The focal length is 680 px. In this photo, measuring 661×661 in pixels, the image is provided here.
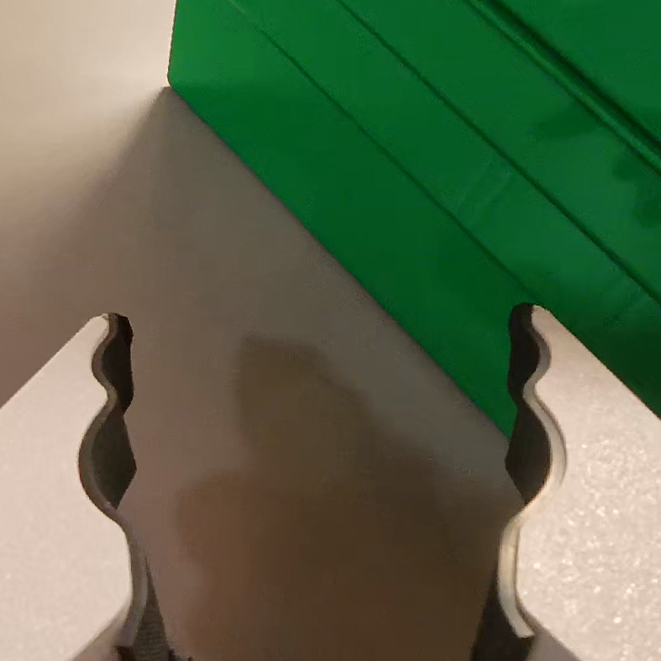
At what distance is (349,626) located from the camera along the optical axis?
166 mm

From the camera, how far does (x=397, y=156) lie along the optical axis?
20.5 cm

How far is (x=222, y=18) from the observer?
0.752ft

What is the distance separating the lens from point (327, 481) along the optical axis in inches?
7.51

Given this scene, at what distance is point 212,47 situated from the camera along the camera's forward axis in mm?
239

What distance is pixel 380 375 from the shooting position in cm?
22.3

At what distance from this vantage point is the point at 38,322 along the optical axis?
0.609 feet

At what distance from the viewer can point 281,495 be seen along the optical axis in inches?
7.17
